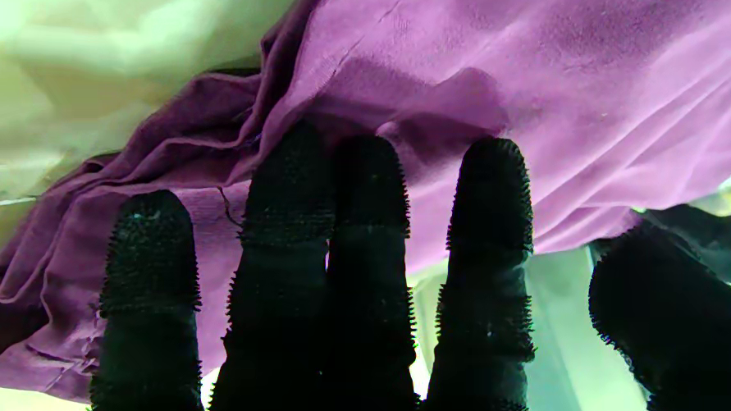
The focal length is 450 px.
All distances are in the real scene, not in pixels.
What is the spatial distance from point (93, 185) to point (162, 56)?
0.120 ft

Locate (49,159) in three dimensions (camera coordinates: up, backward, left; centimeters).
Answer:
(0.9, -8.3, 5.9)

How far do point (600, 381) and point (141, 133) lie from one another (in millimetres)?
1092

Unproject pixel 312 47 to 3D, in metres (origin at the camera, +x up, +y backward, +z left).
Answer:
(0.024, -0.071, 0.008)

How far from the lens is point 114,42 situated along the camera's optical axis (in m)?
0.063

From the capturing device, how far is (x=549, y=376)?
2.886 feet

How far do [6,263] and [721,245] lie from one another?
40.6cm

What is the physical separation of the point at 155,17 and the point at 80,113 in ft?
0.082

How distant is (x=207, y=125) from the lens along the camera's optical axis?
3.24 inches

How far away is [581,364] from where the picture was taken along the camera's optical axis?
940mm

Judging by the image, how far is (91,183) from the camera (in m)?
0.090

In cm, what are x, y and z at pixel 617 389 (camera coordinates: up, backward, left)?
(-39.7, -96.2, -54.3)

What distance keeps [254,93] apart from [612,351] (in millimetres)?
1132

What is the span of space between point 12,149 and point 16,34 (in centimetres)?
2.9

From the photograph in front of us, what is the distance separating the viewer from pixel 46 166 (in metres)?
0.084

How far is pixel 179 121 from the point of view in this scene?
8.0 cm

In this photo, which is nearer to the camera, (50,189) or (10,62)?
(10,62)

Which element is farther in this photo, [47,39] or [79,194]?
[79,194]

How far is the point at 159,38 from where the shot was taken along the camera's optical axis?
0.065m

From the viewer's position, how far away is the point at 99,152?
8.6 cm
